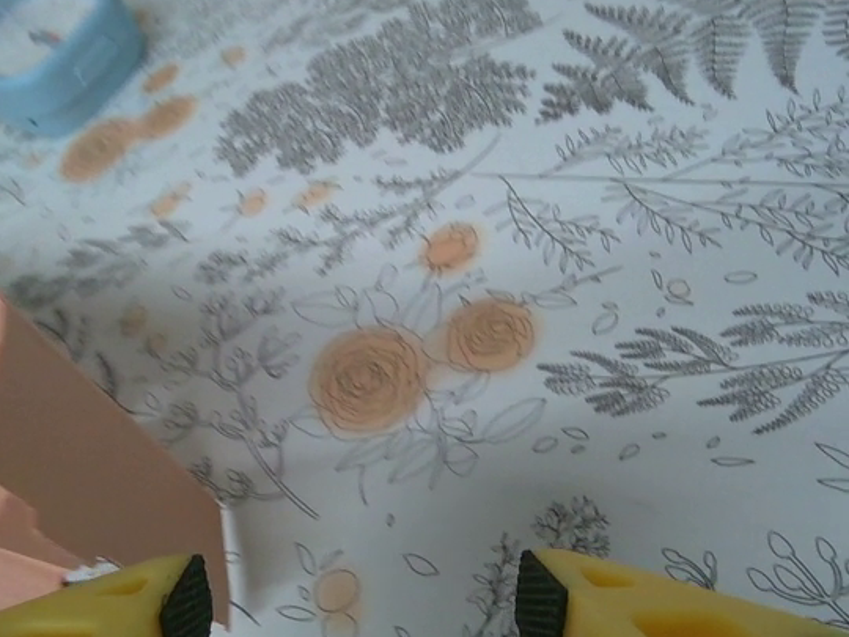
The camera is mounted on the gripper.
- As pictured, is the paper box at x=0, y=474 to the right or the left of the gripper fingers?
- left
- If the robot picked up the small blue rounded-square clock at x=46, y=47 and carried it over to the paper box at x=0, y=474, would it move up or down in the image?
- down
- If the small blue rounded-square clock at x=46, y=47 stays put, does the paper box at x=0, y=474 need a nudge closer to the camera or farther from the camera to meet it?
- farther
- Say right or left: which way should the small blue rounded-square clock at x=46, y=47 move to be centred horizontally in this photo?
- right
